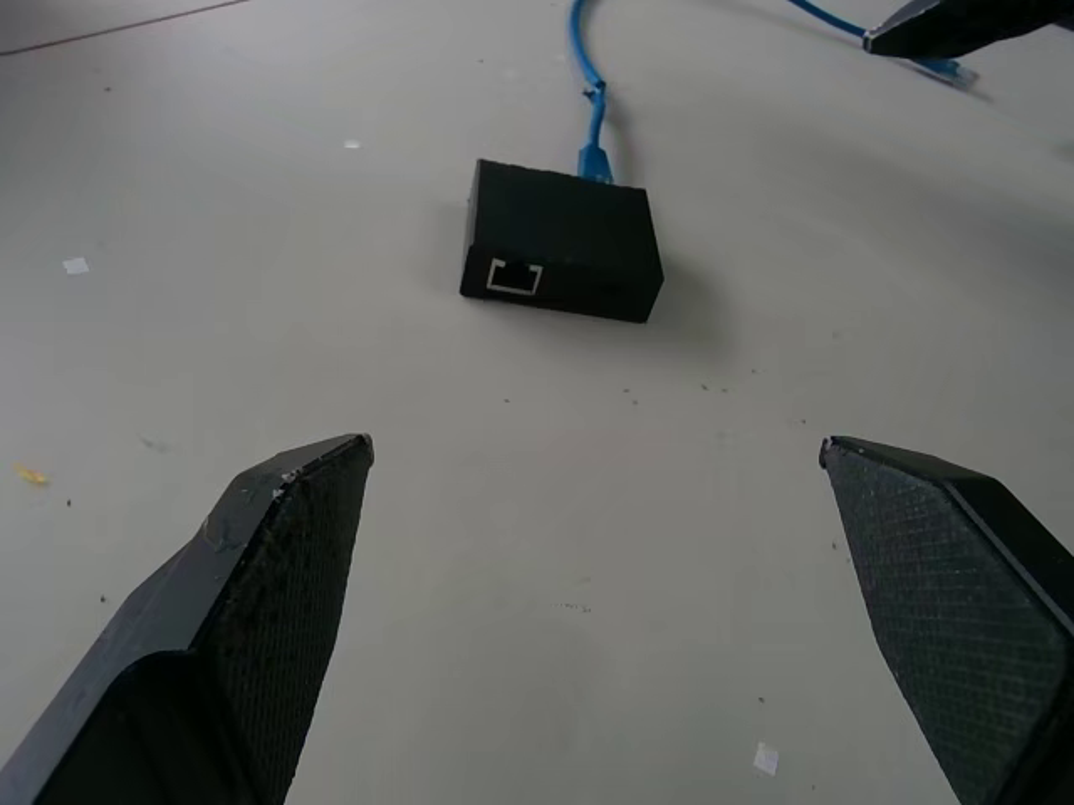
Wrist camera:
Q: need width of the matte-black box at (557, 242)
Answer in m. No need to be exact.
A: Approximately 0.06 meters
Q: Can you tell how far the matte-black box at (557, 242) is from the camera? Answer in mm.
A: Approximately 194 millimeters
